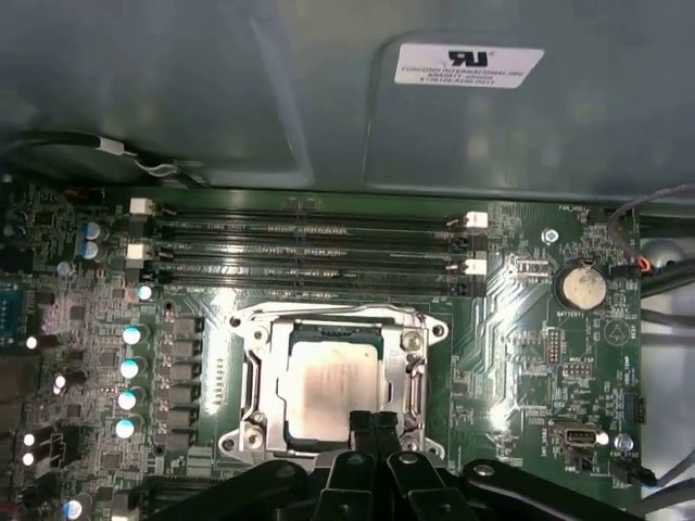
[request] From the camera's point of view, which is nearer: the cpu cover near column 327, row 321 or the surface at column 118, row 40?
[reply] The surface at column 118, row 40 is nearer.
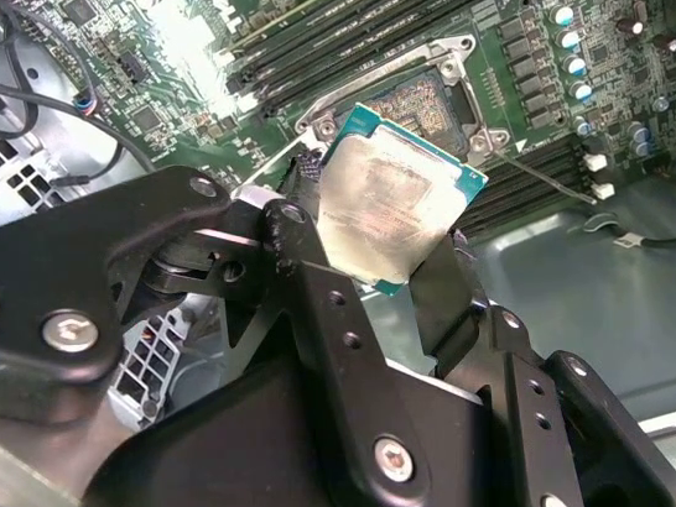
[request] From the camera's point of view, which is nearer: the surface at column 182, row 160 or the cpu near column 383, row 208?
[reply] The cpu near column 383, row 208 is nearer.
